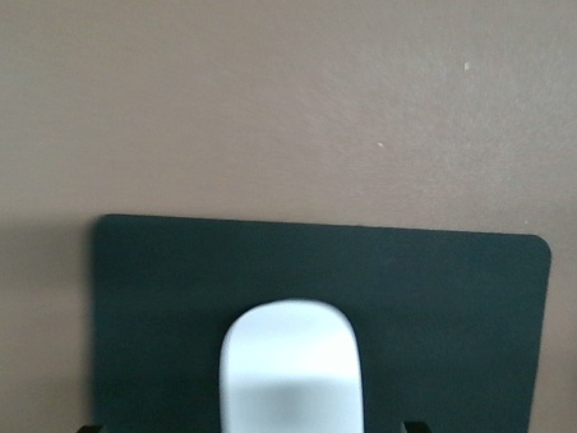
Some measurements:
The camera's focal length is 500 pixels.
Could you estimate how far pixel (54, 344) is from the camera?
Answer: Roughly 21.9 cm.
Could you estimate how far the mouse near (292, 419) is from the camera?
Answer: Roughly 20.6 cm.
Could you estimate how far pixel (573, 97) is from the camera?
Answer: Roughly 22.0 cm.
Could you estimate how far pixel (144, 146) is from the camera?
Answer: Roughly 21.3 cm.
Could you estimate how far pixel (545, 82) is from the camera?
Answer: Roughly 21.9 cm.
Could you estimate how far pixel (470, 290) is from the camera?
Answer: Roughly 22.6 cm.
